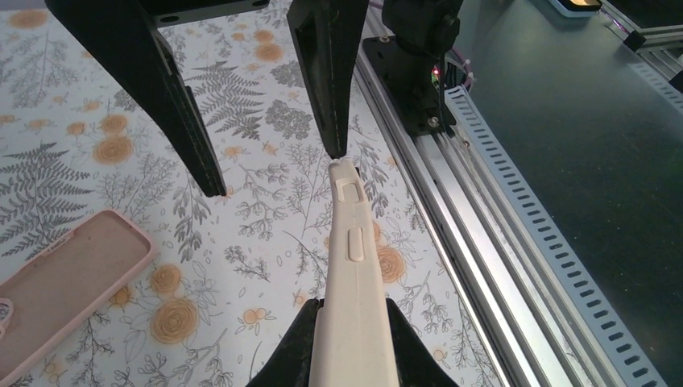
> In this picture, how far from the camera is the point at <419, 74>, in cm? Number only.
46.2
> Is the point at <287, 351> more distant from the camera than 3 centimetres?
Yes
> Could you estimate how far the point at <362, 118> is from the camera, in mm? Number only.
465
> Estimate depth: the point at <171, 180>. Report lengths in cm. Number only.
38.1
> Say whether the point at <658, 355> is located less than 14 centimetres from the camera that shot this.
No
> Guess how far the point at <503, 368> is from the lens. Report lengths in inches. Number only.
12.5
